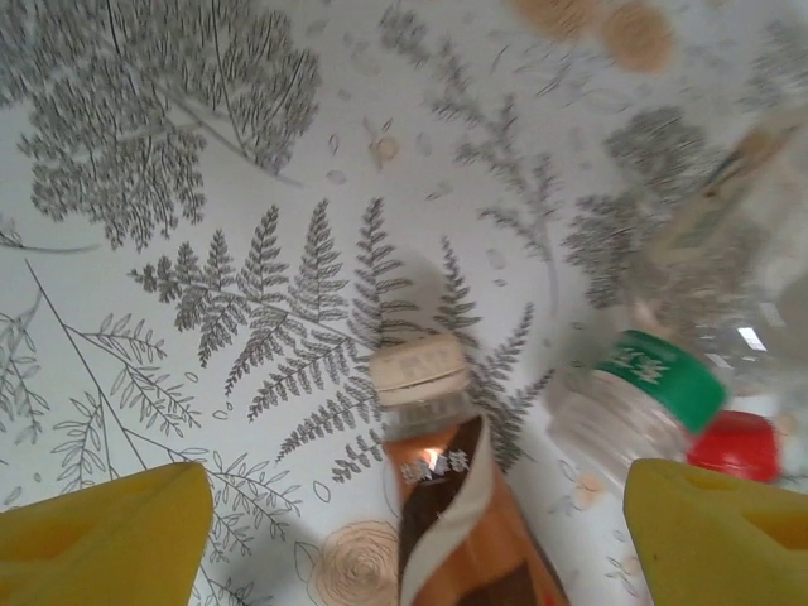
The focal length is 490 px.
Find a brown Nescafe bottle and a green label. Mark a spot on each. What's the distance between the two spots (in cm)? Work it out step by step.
Brown Nescafe bottle: pixel (470, 552), depth ≈ 14.5 cm
Green label: pixel (660, 369), depth ≈ 15.8 cm
Offset across the image ≈ 8.2 cm
Depth offset = 15.8 − 14.5 = 1.3 cm
Straight-line distance = √(offset across the image² + depth offset²) = √(8.2² + 1.3²) = 8.3 cm
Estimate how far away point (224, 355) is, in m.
0.175
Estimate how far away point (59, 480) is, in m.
0.166
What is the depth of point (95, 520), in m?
0.069
